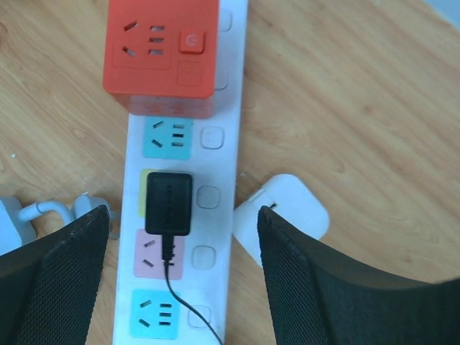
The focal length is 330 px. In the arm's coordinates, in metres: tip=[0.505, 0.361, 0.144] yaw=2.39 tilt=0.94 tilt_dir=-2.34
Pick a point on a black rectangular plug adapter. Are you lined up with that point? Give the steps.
Black rectangular plug adapter: pixel (169, 195)
Spot straight below the gripper: (184, 208)
Offset right in the picture ≈ -0.008 m
Offset up in the picture ≈ 0.007 m
Picture right, in the arm's axes = (cos(yaw), sin(yaw)) = (cos(2.39), sin(2.39)) = (-0.731, 0.683)
Picture up, in the arm's axes = (-sin(yaw), cos(yaw)) = (-0.683, -0.731)
Move = offset right × picture right + offset up × picture up = -0.008 × (-0.731, 0.683) + 0.007 × (-0.683, -0.731) = (0.001, -0.011) m
New position = tip + move = (0.505, 0.361) + (0.001, -0.011) = (0.506, 0.350) m
Length of the move = √(0.001² + (-0.011)²) = 0.011 m
Lined up (within 0.02 m)? 0.011 < 0.02, so yes
